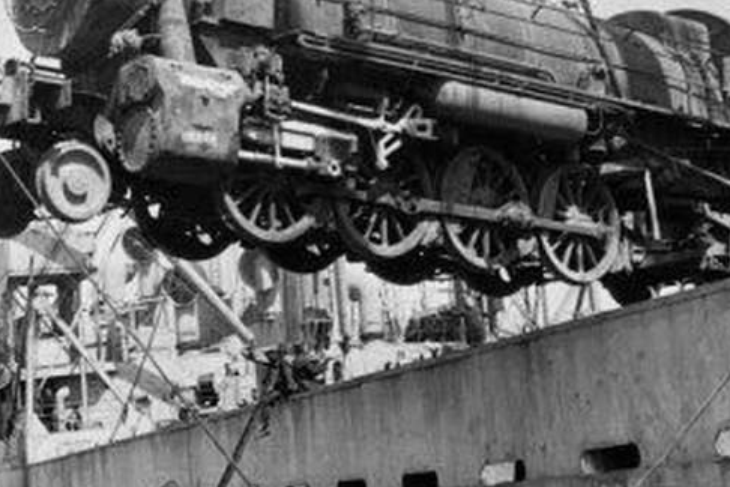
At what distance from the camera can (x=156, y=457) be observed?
2239 cm

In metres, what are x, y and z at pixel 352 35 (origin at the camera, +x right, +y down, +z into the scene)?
(-0.10, -1.70, 12.65)

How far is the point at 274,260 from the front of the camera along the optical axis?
1368 cm

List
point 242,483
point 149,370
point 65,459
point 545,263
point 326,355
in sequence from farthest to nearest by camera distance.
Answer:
point 149,370, point 65,459, point 326,355, point 242,483, point 545,263

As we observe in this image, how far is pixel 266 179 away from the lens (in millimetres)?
12480

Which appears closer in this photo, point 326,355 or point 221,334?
point 326,355

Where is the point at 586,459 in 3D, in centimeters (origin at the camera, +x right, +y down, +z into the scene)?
(172, 167, 1190)

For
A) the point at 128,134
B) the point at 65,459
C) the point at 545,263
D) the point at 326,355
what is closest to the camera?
the point at 128,134

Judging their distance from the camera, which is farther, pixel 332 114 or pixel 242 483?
pixel 242 483

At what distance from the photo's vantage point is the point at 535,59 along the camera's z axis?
1401 centimetres

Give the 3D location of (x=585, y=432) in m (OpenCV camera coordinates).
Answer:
(1.70, 1.46, 11.87)

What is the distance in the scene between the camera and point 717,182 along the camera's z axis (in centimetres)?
1550

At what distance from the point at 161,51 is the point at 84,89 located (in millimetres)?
1010

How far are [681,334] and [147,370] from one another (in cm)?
2629

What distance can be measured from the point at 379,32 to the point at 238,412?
24.7 feet

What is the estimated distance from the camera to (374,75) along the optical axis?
42.7 ft

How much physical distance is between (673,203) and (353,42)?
454 cm

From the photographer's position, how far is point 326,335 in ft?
96.3

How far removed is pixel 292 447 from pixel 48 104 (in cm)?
551

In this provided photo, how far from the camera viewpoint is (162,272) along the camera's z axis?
37637mm

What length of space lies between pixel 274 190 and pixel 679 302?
356cm

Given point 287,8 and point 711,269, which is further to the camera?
point 711,269

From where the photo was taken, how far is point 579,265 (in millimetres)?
14671
